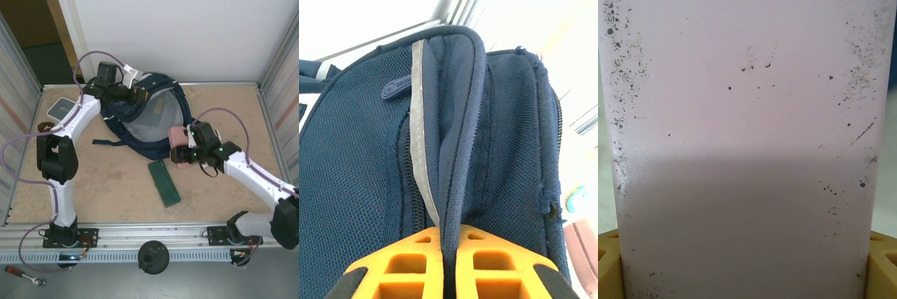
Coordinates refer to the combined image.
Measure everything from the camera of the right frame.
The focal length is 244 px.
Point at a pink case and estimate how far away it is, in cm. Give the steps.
Location: (746, 125)
Edges: (612, 149), (879, 149)
Span in pixels = 879 - 612 = 267 px
Physical span ~ 6.7 cm
Depth = focal length * physical span / span in pixels = 244 * 6.7 / 267 = 6.1 cm
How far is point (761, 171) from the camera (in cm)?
6.2
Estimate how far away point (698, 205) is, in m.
0.064
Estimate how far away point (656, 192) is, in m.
0.063
